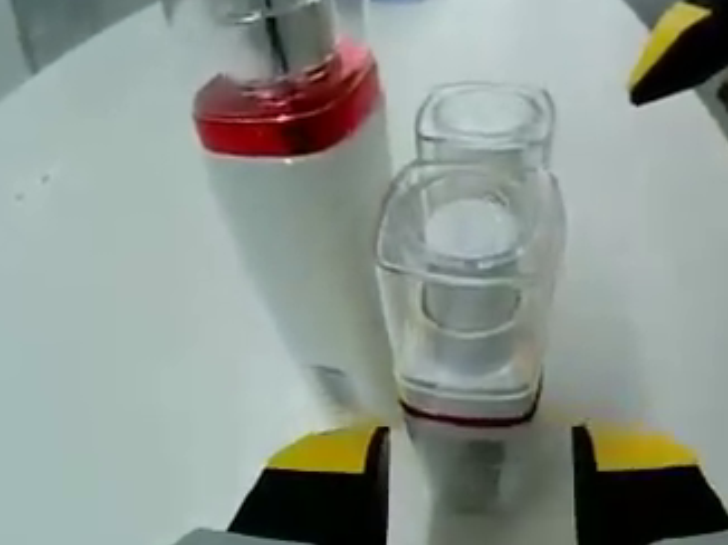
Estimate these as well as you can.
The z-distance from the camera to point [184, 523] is 15.6 centimeters.
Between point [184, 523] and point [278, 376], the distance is 7.7 centimeters.
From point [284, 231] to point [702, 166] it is 29.2 centimeters.
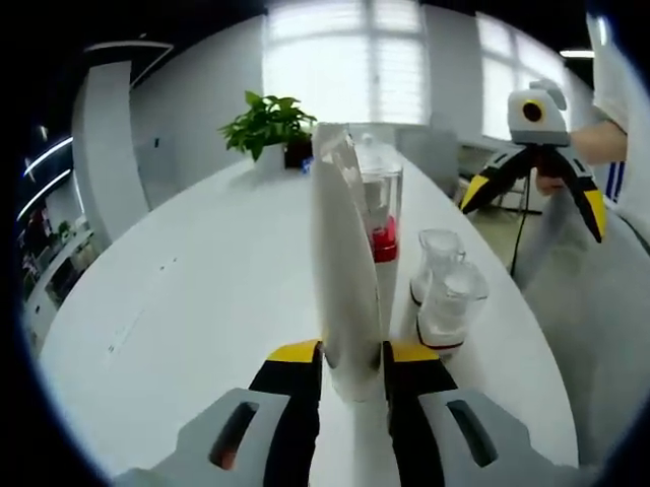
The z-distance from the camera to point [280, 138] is 68.8 centimeters.
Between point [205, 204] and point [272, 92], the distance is 184.8 centimeters.
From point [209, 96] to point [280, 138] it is 204.7 centimeters.
